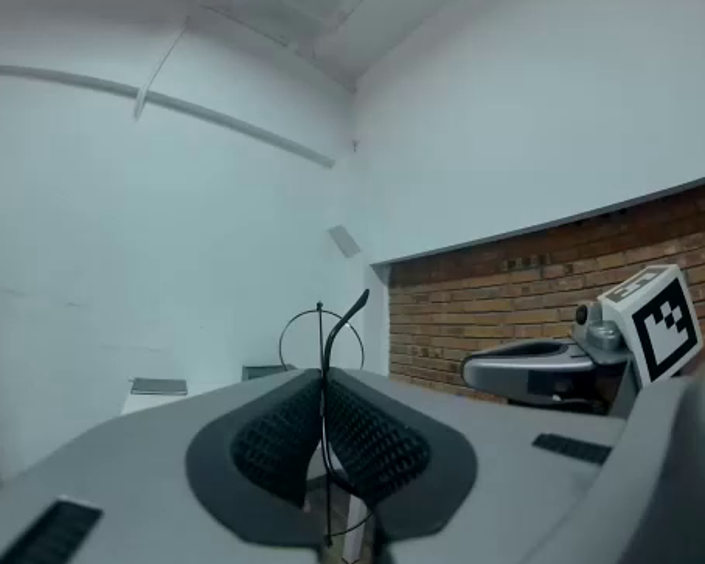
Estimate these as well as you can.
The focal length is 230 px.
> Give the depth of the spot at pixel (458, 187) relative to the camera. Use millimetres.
1159 mm.
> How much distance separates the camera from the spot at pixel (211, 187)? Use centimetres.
103.9 cm.
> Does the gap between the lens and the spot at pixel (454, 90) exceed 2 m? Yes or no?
No.
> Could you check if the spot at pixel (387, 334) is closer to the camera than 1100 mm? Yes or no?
No.
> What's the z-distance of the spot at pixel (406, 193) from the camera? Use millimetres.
1398 mm.
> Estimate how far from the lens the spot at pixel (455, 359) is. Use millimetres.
1225 mm.
